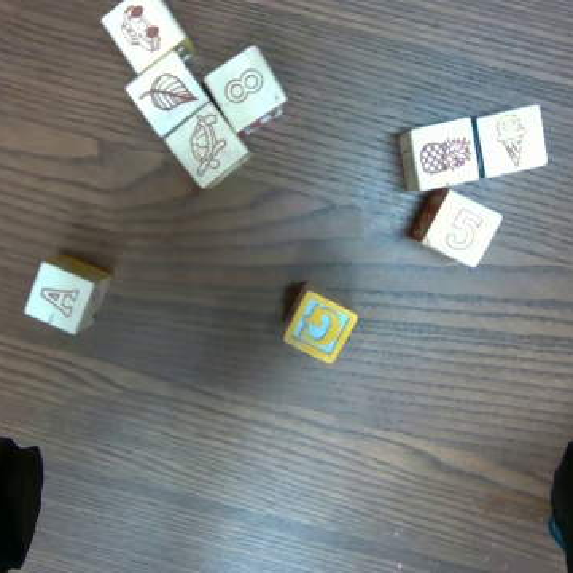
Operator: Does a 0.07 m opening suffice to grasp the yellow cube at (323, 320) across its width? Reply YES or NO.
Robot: YES
